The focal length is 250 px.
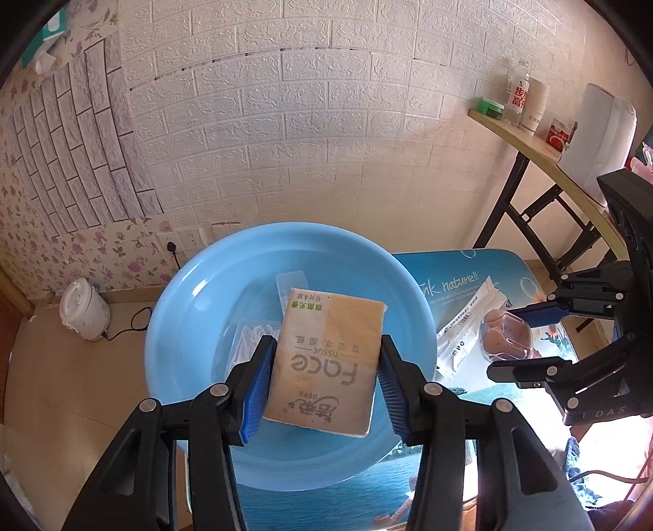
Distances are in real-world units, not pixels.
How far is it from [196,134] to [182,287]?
1.546 feet

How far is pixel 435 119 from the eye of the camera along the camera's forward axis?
51.6cm

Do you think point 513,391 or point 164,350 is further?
point 513,391

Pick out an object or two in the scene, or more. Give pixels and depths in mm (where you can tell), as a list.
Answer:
- tan tissue pack (329, 360): 102 mm
- side shelf (531, 143)
- blue basin (196, 294): 237 mm
- small white rice cooker (86, 309)

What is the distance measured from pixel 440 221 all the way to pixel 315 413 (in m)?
0.856

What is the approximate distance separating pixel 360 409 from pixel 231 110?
0.612 m

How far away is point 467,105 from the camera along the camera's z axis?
478mm

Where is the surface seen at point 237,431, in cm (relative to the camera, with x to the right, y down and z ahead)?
(-2.7, 4.7, 6.2)

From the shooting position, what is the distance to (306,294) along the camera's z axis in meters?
0.117

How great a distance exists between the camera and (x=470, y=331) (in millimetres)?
278

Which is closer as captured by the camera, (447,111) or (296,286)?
(296,286)

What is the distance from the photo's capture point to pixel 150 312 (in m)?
0.892

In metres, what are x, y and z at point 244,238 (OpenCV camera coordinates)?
(-0.090, -0.042, 0.264)

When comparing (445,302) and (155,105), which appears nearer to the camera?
(445,302)

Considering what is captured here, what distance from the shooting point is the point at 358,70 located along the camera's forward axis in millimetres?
415

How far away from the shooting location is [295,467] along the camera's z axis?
0.135m

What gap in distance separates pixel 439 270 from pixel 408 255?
0.185ft

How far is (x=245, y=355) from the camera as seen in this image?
0.249 metres
